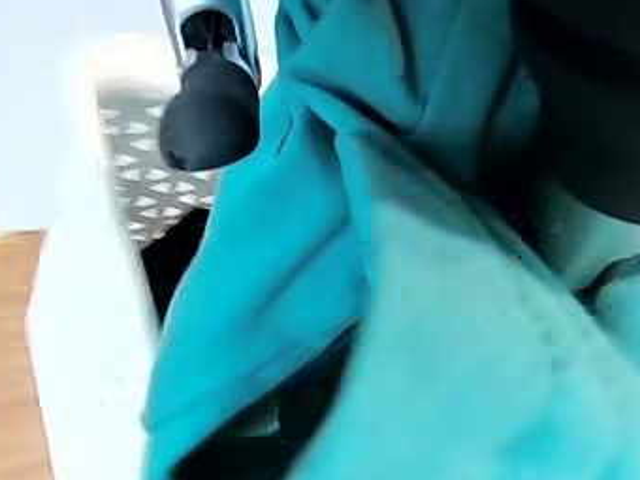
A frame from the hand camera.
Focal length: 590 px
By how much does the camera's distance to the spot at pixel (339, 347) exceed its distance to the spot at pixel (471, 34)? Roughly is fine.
23 mm
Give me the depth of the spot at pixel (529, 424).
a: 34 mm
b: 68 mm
b
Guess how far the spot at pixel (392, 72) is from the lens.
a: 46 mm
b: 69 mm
b
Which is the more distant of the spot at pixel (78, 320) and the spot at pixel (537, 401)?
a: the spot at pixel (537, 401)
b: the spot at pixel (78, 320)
b
